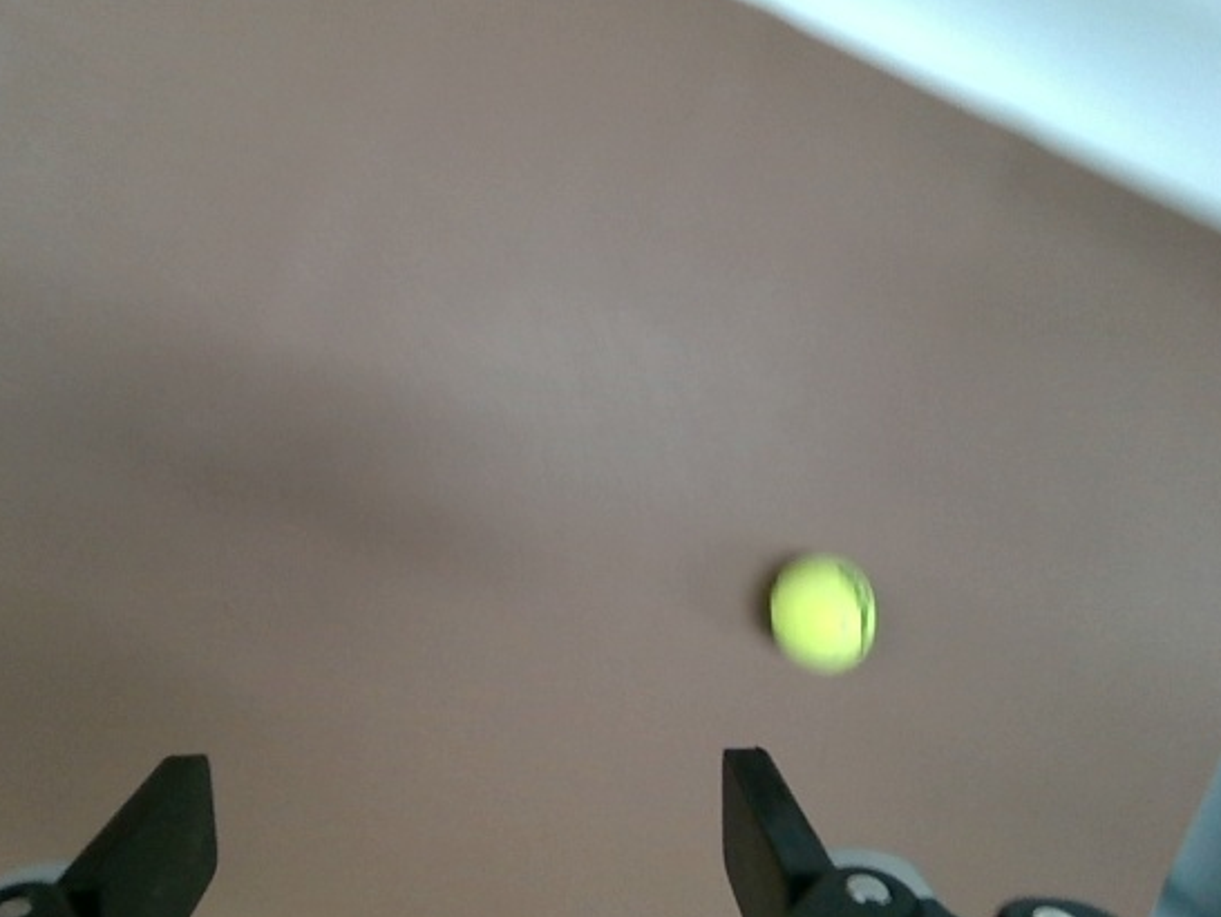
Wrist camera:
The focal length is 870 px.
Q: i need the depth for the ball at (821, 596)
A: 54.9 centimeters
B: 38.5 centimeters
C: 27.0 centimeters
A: A: 54.9 centimeters
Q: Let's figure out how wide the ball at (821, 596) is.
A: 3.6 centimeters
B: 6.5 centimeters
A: B: 6.5 centimeters
